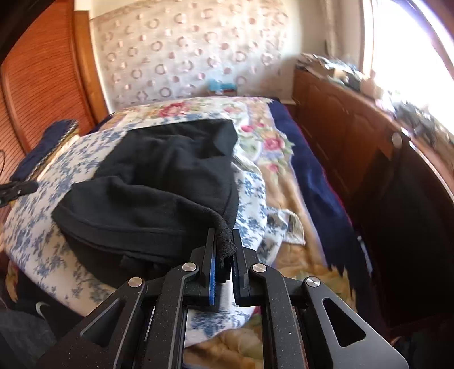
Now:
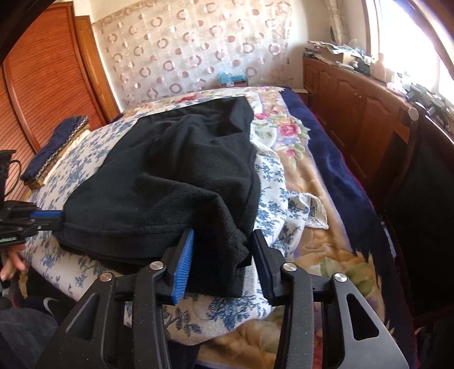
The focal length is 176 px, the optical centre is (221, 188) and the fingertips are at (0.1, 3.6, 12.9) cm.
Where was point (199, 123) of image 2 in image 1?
[186, 145]
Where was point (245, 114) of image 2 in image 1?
[229, 138]
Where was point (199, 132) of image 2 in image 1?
[185, 155]
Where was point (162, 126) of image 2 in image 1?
[151, 143]
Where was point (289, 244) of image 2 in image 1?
[266, 258]
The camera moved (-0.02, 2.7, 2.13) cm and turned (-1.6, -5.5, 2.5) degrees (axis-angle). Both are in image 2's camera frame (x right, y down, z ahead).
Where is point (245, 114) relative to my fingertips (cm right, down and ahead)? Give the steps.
Same point in image 1: (229, 138)
Lens distortion: too large to triangulate
Depth by eye ≈ 26.5 cm
Right of the camera ≈ 3.9 cm
Down from the camera ≈ -12.0 cm
From the fingertips = (right, down, depth) - fingertips = (3.9, -12.0, 26.5) - (0.1, 3.6, 12.9) = (3.8, -15.6, 13.6) cm
Is that point where the fingertips would close? no
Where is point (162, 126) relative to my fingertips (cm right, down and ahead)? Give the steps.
Same point in image 1: (151, 143)
Lens distortion: too large to triangulate
Depth by eye ≈ 28.0 cm
Right of the camera ≈ -10.3 cm
Down from the camera ≈ -10.8 cm
From the fingertips = (right, down, depth) - fingertips = (-10.3, -10.8, 28.0) - (0.1, 3.6, 12.9) = (-10.4, -14.4, 15.1) cm
Is that point where the fingertips would close? no
